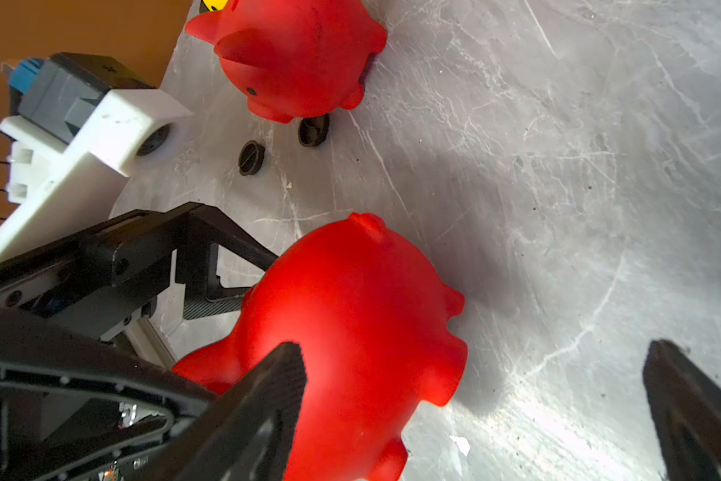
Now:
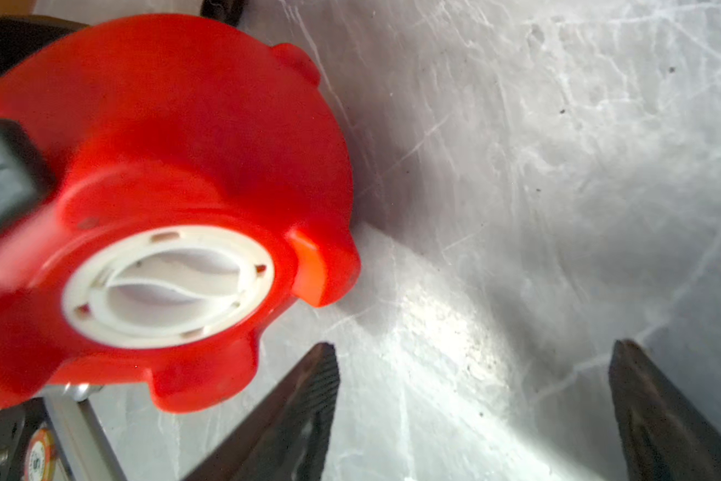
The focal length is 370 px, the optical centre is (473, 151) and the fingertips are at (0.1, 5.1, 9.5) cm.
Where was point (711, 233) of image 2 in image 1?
[611, 278]
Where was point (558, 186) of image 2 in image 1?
[533, 252]
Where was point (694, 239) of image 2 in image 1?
[603, 282]
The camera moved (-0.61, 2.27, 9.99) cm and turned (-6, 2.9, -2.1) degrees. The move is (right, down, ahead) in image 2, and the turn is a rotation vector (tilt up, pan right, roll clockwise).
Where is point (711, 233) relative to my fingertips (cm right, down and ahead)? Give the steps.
Same point in image 1: (611, 278)
Lens distortion: small
Corrected for the turn = (611, 278) rotated by (6, -2.9, 2.1) degrees = (582, 239)
Shift in x = 582 - 711 = -129 px
Pixels from centre = 582 - 473 = 109 px
Depth = (focal length * move right - pixels from centre * move ahead) / shift = (370 * (-0.61) - 109 * 9.99) / (-129) = (-225.7 - 1088.91) / (-129) = -1314.61 / (-129) = 10.2 cm
Right of the camera ≈ 6.6 cm
Down from the camera ≈ 2.1 cm
From the fingertips = (right, down, depth) - fingertips = (6.6, 2.1, 10.2) - (0.1, 5.1, 9.5) = (6.5, -3.0, 0.7) cm
Between the fingers? no
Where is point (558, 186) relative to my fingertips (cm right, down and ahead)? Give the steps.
Same point in image 1: (533, 252)
Lens distortion: small
Corrected for the turn = (533, 252) rotated by (6, -2.9, 2.1) degrees = (510, 213)
Shift in x = 510 - 558 = -48 px
Pixels from centre = 510 - 473 = 37 px
Depth = (focal length * move right - pixels from centre * move ahead) / shift = (370 * (-0.61) - 37 * 9.99) / (-48) = (-225.7 - 369.63) / (-48) = -595.33 / (-48) = 12.4 cm
Right of the camera = (x - centre x) * depth / focal length = (558 - 473) * 12.4 / 370 = 2.8 cm
Down from the camera = (y - centre y) * depth / focal length = (186 - 151) * 12.4 / 370 = 1.2 cm
From the fingertips = (right, down, depth) - fingertips = (2.8, 1.2, 12.4) - (0.1, 5.1, 9.5) = (2.7, -3.9, 2.9) cm
Between the fingers? no
